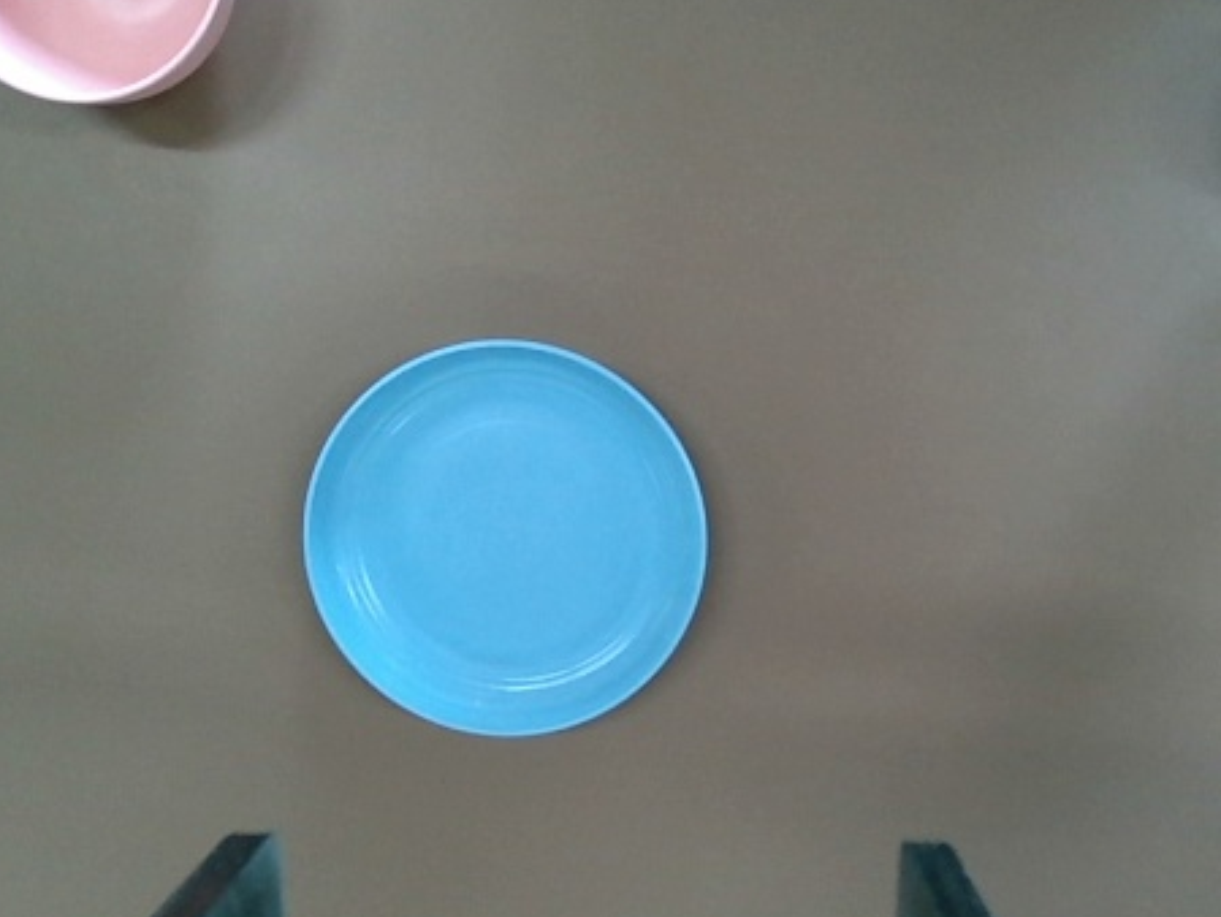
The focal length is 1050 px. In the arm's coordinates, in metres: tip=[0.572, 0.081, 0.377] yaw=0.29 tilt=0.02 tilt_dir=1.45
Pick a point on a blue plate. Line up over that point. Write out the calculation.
Blue plate: at (508, 541)
Going straight down, the gripper lands at: (636, 527)
Gap right in the image ≈ -0.066 m
Gap up in the image ≈ -0.007 m
Image right, in the arm's axes = (cos(yaw), sin(yaw)) = (cos(0.29), sin(0.29)) = (0.958, 0.286)
Image up, in the arm's axes = (-sin(yaw), cos(yaw)) = (-0.286, 0.958)
Move = gap right × image right + gap up × image up = -0.066 × (0.958, 0.286) + (-0.007) × (-0.286, 0.958) = (-0.061, -0.026) m
New position = tip + move = (0.572, 0.081) + (-0.061, -0.026) = (0.511, 0.055) m
Length of the move = √((-0.061)² + (-0.026)²) = 0.066 m
Lined up before the move (within 0.02 m)? 0.066 ≥ 0.02, so no
